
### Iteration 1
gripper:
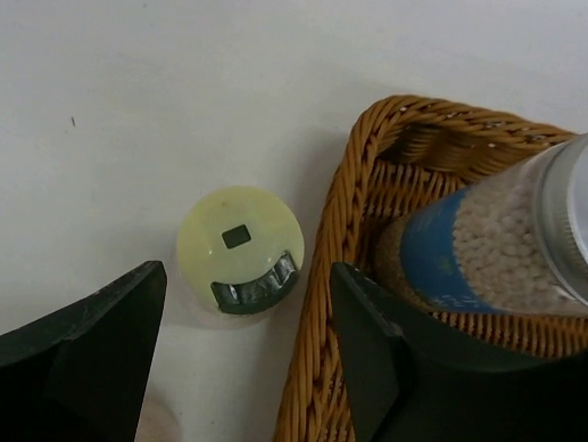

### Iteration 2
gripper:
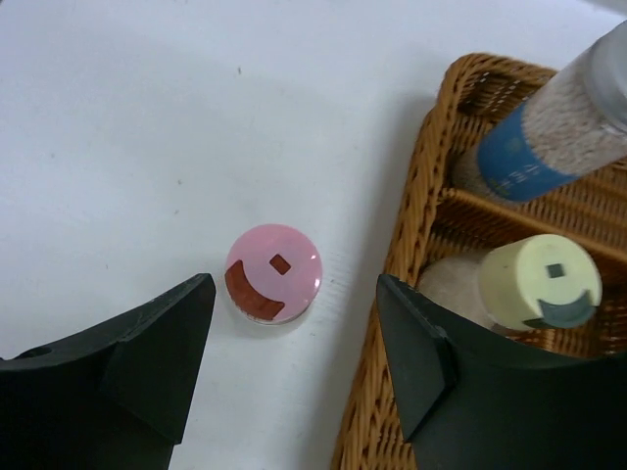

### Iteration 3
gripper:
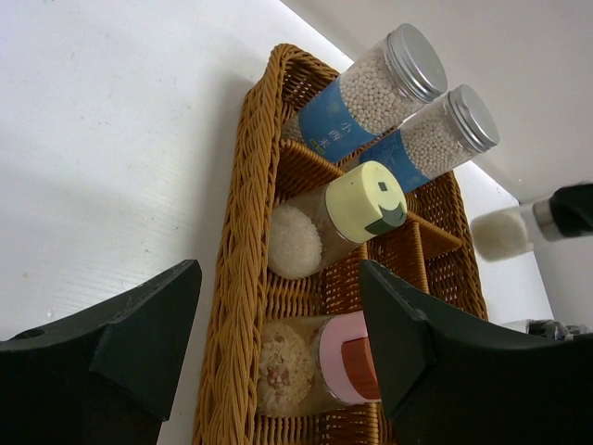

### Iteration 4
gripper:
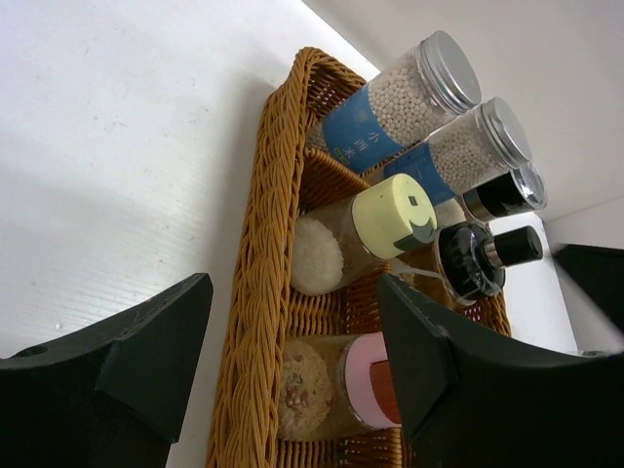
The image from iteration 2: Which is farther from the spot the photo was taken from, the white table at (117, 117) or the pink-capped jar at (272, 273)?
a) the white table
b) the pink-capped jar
a) the white table
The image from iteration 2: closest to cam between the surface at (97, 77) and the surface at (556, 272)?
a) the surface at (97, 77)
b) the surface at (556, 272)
b) the surface at (556, 272)
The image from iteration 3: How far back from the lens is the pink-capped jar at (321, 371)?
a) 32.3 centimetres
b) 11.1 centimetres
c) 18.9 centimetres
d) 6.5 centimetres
c) 18.9 centimetres
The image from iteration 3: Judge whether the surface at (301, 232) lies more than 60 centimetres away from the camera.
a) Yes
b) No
b) No
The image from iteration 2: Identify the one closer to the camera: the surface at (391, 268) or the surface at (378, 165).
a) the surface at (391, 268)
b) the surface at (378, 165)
a) the surface at (391, 268)
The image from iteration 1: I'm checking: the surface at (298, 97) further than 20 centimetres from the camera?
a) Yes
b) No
a) Yes
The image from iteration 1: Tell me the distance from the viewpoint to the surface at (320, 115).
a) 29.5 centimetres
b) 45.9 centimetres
a) 29.5 centimetres
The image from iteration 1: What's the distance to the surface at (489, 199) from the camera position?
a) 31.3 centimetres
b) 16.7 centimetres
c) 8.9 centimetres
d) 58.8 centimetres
b) 16.7 centimetres
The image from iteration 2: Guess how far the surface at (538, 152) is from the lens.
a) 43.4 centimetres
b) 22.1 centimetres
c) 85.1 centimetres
b) 22.1 centimetres
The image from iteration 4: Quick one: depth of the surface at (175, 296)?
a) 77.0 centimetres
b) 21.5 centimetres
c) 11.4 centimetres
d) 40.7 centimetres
c) 11.4 centimetres
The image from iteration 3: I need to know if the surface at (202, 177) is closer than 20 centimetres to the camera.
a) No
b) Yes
a) No
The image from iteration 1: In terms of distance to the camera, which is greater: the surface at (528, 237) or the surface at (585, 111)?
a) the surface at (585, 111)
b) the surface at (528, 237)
a) the surface at (585, 111)
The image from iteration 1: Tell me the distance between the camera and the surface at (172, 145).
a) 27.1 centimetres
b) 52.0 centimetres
a) 27.1 centimetres
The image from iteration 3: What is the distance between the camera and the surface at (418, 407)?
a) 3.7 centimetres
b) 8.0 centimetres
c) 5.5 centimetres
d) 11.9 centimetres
b) 8.0 centimetres
